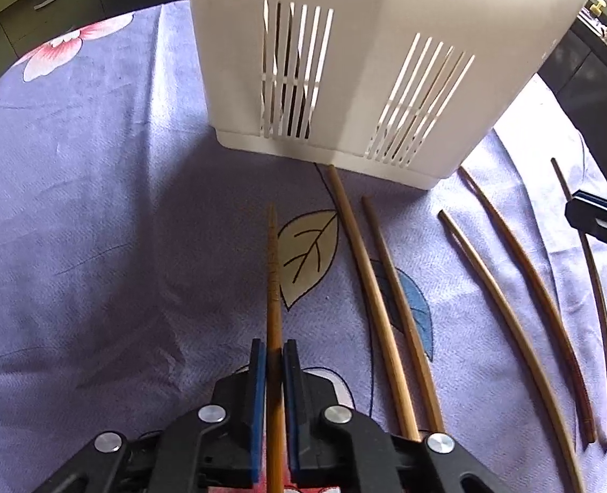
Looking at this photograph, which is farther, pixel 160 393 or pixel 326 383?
pixel 160 393

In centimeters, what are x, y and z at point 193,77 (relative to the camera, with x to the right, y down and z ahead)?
(-7.3, -11.9, 20.0)

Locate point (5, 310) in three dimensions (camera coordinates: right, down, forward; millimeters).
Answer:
(-163, 32, 124)

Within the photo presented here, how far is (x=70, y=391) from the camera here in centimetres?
11.7

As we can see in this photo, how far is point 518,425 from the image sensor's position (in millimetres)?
140

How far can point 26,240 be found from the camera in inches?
5.57

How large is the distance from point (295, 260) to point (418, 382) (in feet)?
0.28

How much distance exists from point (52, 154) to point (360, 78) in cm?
19.1

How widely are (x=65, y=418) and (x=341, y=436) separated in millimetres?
133

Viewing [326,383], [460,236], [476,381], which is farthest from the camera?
[460,236]

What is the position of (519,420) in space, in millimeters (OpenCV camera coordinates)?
(128, 96, 141)

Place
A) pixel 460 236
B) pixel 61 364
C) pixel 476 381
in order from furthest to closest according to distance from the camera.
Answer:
pixel 460 236, pixel 476 381, pixel 61 364

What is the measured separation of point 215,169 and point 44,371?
14.1cm

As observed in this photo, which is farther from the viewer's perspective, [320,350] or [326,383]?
[320,350]

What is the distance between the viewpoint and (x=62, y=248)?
0.470 feet

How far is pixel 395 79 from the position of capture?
0.12 m

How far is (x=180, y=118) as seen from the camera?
0.18 metres

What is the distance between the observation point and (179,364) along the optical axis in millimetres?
132

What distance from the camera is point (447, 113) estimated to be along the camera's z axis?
12.6 cm

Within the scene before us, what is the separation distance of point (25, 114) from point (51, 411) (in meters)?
0.22

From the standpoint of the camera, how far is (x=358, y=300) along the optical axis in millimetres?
155

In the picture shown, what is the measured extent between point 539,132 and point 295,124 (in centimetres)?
24.6

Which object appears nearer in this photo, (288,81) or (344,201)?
(288,81)
